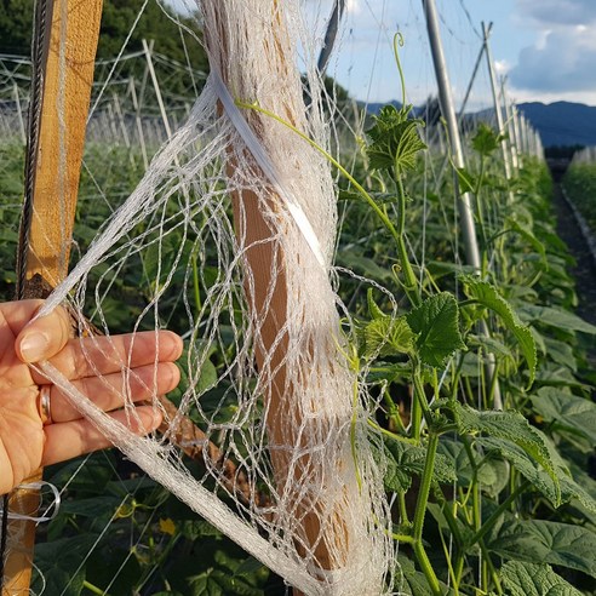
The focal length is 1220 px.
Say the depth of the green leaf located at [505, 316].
about 0.908 metres

